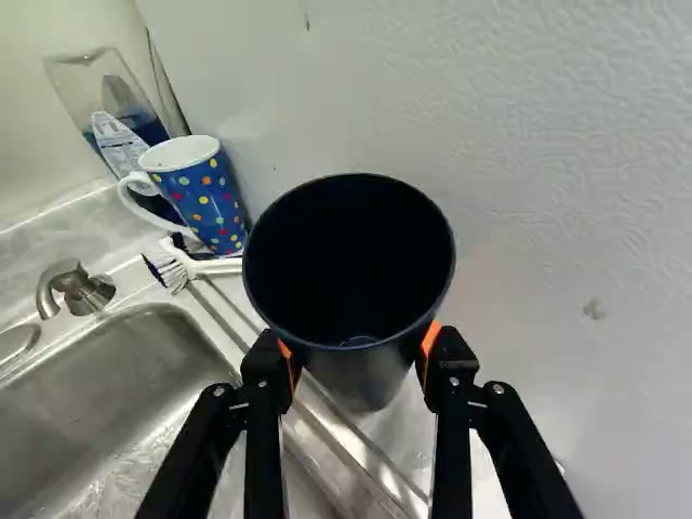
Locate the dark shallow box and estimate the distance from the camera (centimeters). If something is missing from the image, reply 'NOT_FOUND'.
NOT_FOUND
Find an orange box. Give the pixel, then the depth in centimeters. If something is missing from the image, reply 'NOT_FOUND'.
NOT_FOUND
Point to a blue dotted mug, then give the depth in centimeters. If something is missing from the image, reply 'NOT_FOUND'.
(205, 201), 31.4 centimetres
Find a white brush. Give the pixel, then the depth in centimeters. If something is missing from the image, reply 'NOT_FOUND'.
(205, 266), 33.2 centimetres
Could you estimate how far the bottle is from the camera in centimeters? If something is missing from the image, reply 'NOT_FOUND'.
That's 28.8 centimetres.
